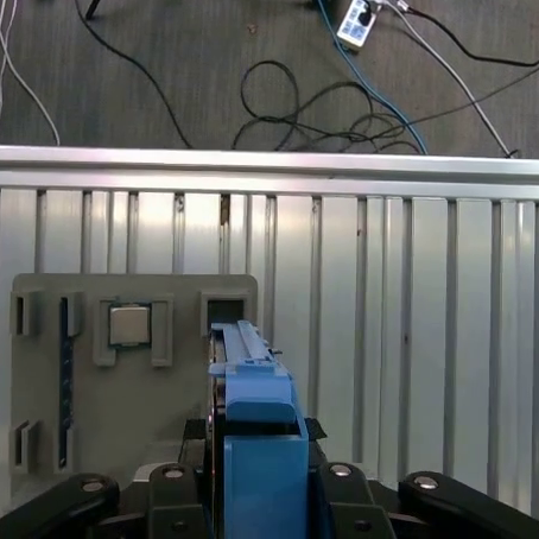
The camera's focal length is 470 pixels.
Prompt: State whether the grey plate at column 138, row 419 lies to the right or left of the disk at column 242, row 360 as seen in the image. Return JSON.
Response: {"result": "left"}

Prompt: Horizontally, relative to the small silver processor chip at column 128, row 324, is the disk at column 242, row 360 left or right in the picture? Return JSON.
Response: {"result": "right"}

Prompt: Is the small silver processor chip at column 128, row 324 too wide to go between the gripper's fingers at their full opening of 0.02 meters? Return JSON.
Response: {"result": true}

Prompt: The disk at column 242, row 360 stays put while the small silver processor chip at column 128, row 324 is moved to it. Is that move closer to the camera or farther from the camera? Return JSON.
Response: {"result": "closer"}

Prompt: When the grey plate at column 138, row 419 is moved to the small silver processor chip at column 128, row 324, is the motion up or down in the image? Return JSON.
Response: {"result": "up"}

